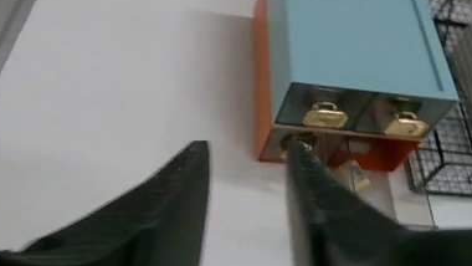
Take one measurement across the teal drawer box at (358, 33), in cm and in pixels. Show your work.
Actual span ≈ 17.7 cm
Endpoints: (267, 24), (439, 41)
Span in pixels = √((439 − 267)² + (41 − 24)²) = 173 px
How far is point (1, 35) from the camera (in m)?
0.570
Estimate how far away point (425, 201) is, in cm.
54.8
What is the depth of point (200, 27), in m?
0.632
